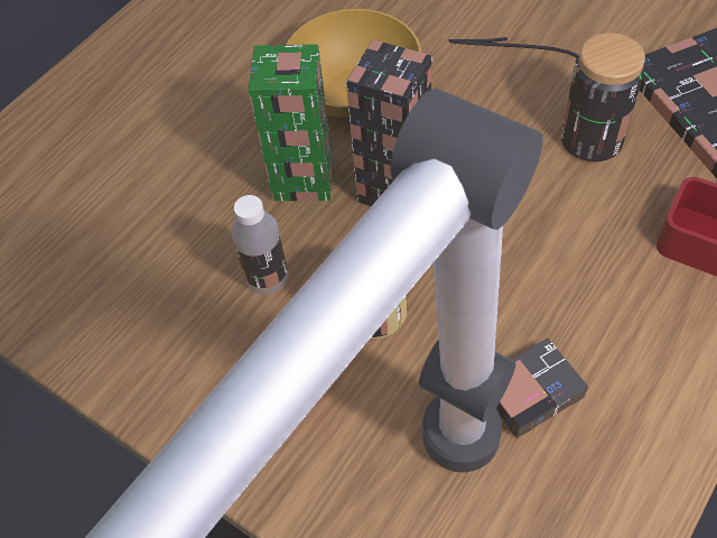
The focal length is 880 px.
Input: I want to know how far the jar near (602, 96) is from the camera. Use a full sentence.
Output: The distance between the lens and the jar near (602, 96) is 100.1cm.
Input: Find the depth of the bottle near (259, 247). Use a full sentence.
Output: Along the camera's viewing axis, the bottle near (259, 247) is 94.1cm out.
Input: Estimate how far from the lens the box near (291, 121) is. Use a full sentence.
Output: Looking through the camera, the box near (291, 121) is about 97.2cm away.
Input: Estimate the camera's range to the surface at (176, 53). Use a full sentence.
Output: The distance between the lens and the surface at (176, 53) is 125.3cm.
